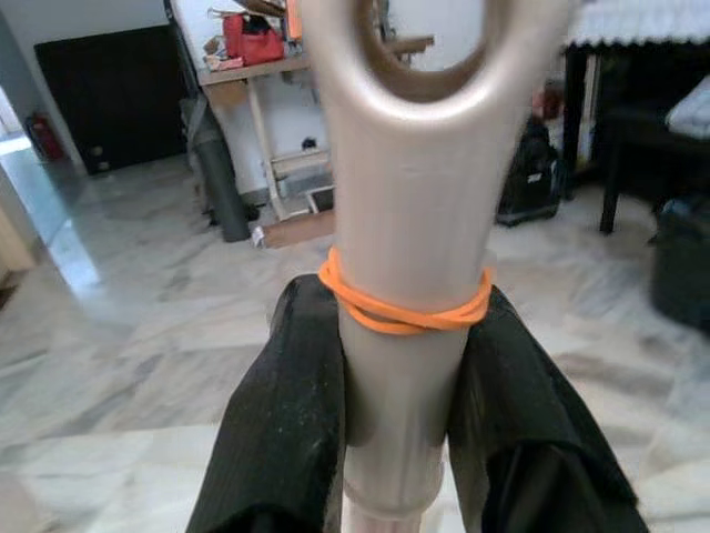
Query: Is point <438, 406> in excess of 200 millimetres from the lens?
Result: no
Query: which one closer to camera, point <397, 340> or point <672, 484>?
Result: point <397, 340>
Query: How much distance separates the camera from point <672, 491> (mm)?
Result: roughly 857 millimetres
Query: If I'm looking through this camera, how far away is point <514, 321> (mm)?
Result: roughly 90 millimetres
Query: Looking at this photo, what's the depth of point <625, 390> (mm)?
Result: roughly 1038 millimetres
